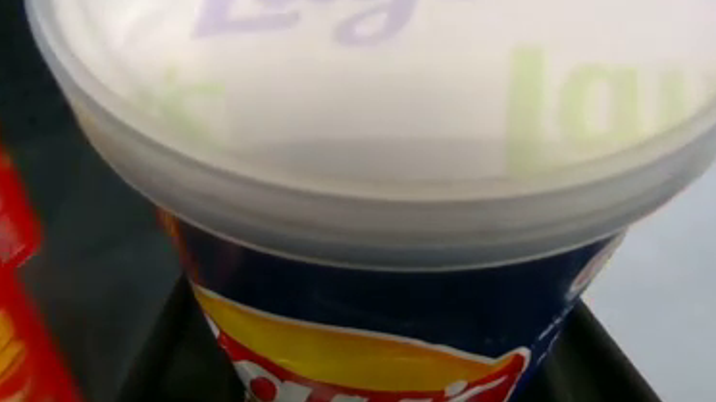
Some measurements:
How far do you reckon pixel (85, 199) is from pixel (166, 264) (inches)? 3.5 inches.
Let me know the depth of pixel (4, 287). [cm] 21.4 centimeters.
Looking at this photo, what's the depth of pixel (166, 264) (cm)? 40.4 centimeters.
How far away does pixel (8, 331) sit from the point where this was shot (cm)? 21.6 centimeters.
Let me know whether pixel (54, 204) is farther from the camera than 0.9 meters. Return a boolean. False
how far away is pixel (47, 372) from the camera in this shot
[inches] 9.7 inches.
